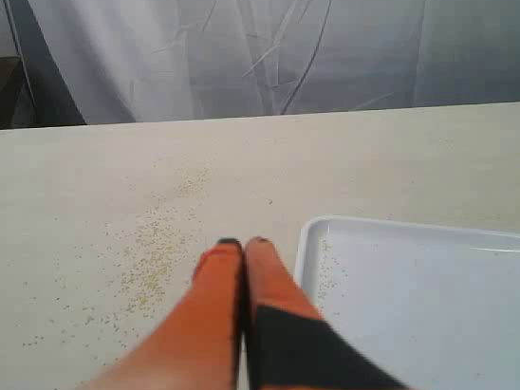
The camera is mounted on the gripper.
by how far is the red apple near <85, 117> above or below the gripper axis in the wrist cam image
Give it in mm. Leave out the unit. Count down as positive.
Red apple not found.

